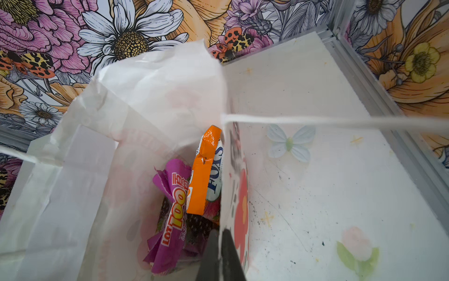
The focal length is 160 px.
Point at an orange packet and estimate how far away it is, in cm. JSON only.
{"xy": [203, 161], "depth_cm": 18.5}
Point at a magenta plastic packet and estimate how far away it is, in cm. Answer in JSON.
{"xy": [166, 244], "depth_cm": 17.4}
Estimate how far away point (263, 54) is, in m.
0.462
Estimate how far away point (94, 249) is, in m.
0.164
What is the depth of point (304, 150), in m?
0.333
